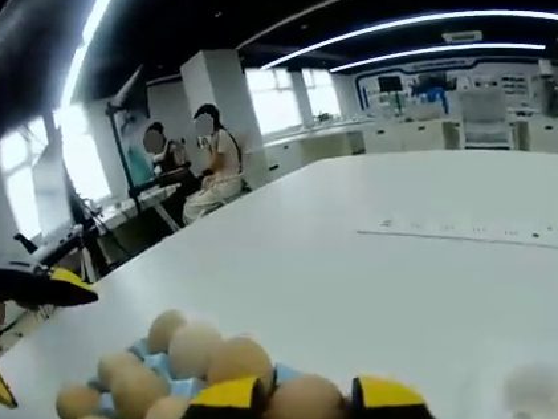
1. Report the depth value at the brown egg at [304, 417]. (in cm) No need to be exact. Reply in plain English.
Seen from the camera, the brown egg at [304, 417] lies at a depth of 9 cm.
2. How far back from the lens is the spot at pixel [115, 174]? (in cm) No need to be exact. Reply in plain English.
The spot at pixel [115, 174] appears at a camera distance of 401 cm.
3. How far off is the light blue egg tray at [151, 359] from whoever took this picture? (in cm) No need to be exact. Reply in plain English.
The camera depth at the light blue egg tray at [151, 359] is 17 cm.
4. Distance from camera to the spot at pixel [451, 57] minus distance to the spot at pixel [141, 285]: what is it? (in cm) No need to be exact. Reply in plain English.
The spot at pixel [451, 57] is farther from the camera than the spot at pixel [141, 285] by 467 cm.
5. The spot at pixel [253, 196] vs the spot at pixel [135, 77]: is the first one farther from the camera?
no
